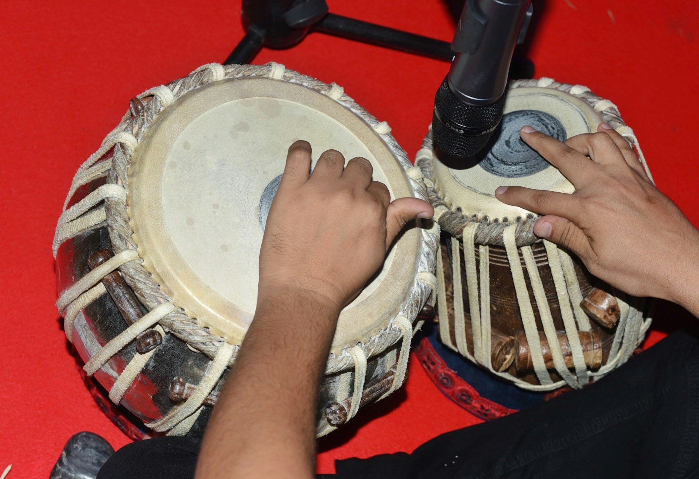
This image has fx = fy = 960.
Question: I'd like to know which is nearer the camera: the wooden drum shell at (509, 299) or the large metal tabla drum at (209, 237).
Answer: large metal tabla drum

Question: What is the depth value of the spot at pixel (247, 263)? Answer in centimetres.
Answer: 68.1

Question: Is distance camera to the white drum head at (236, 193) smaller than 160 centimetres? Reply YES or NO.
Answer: YES

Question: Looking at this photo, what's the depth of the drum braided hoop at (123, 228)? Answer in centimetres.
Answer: 66.3

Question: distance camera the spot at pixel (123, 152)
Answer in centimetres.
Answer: 68.3

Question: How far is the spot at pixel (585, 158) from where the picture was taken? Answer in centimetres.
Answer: 74.0

